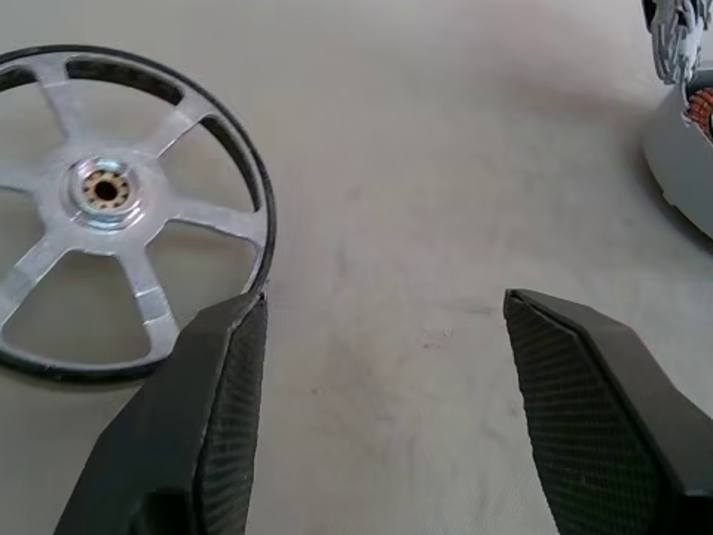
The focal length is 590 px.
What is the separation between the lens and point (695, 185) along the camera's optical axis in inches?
8.38

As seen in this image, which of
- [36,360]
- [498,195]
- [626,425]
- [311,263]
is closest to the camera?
[626,425]

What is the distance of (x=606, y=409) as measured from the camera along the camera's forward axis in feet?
0.231

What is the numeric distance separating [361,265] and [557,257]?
0.222 ft

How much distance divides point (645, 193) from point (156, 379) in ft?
0.692

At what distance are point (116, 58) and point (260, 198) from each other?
5.2cm

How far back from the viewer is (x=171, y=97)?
0.517ft

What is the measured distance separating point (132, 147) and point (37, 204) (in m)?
0.026

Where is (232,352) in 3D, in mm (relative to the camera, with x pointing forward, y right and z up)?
(77, -16, -11)

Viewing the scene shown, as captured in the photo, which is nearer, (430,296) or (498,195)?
(430,296)

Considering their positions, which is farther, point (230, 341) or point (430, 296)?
point (430, 296)

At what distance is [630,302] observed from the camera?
0.191 metres

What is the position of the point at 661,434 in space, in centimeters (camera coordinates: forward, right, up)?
(6.4, 3.2, -1.8)

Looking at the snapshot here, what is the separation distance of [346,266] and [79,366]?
0.078 meters

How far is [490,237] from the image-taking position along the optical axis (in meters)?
0.191

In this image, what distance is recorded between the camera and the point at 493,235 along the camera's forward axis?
0.629ft

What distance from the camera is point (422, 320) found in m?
0.165

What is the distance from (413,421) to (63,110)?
0.372ft

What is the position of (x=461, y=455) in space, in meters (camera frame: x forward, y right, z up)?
(0.145, 0.025, -0.046)

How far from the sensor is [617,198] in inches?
8.70

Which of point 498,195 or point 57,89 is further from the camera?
point 498,195

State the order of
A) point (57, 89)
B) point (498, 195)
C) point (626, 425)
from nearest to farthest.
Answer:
1. point (626, 425)
2. point (57, 89)
3. point (498, 195)

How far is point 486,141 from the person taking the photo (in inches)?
8.61
